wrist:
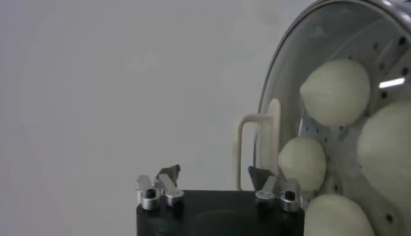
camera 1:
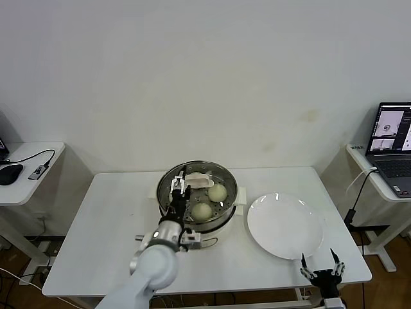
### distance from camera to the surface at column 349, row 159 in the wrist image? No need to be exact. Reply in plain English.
Close to 22 cm.

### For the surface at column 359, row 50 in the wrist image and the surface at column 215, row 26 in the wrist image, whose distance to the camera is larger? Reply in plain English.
Farther: the surface at column 215, row 26 in the wrist image

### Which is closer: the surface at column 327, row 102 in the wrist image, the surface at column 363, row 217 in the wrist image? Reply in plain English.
The surface at column 363, row 217 in the wrist image is closer to the camera.

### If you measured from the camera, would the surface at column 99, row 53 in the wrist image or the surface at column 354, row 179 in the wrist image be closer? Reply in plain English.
That would be the surface at column 354, row 179 in the wrist image.

